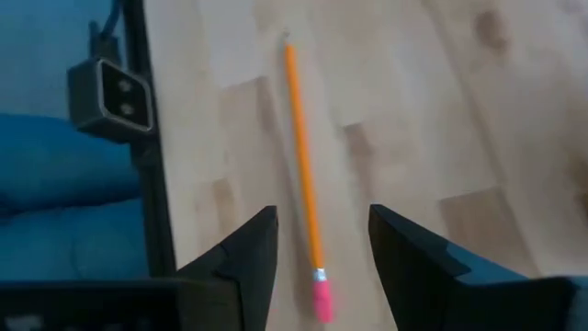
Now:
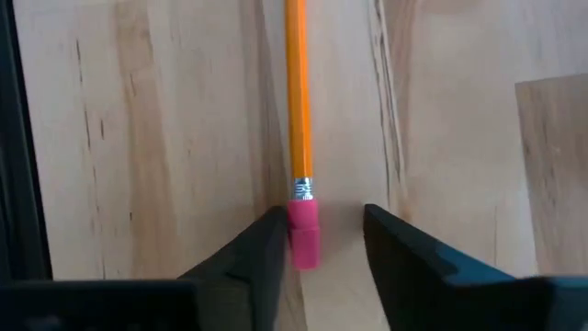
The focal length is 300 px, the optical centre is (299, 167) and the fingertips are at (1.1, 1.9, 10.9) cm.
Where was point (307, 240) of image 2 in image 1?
[325, 307]
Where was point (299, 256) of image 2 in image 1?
[321, 317]
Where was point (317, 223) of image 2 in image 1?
[330, 295]
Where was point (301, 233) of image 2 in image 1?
[321, 302]
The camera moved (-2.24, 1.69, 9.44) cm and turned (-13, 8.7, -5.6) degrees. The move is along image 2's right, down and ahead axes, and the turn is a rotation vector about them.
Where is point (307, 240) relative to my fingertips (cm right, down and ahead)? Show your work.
Same point in image 1: (325, 307)
Lens distortion: small
Without the rotation = (325, 307) rotated by (13, -8.7, 5.6) degrees = (269, 231)
Parallax in x = 269 − 307 = -38 px
Pixels from centre = 269 − 299 = -30 px
Depth = (focal length × move right − pixels from centre × move ahead) ÷ parallax = (300 × (-2.24) − (-30) × 9.44) ÷ (-38) = (-672 − (-283.2)) ÷ (-38) = -388.8 ÷ (-38) = 10.2 cm
Right of the camera = (x − centre x) × depth ÷ focal length = (307 − 299) × 10.2 ÷ 300 = 0.3 cm
Down from the camera = (y − centre y) × depth ÷ focal length = (240 − 167) × 10.2 ÷ 300 = 2.5 cm
Offset = (right, down, depth) − fingertips = (0.3, 2.5, 10.2) − (1.1, 1.9, 10.9) = (-0.8, 0.6, -0.7) cm
Between the fingers? yes
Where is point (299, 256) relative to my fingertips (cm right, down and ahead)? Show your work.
Same point in image 1: (321, 317)
Lens distortion: small
Without the rotation = (321, 317) rotated by (13, -8.7, 5.6) degrees = (265, 239)
Parallax in x = 265 − 299 = -34 px
Pixels from centre = 265 − 299 = -34 px
Depth = (focal length × move right − pixels from centre × move ahead) ÷ parallax = (300 × (-2.24) − (-34) × 9.44) ÷ (-34) = (-672 − (-320.96)) ÷ (-34) = -351.04 ÷ (-34) = 10.3 cm
Right of the camera = (x − centre x) × depth ÷ focal length = (299 − 299) × 10.3 ÷ 300 = 0.0 cm
Down from the camera = (y − centre y) × depth ÷ focal length = (256 − 167) × 10.3 ÷ 300 = 3.1 cm
Offset = (right, down, depth) − fingertips = (0.0, 3.1, 10.3) − (1.1, 1.9, 10.9) = (-1.1, 1.2, -0.6) cm
Between the fingers? yes
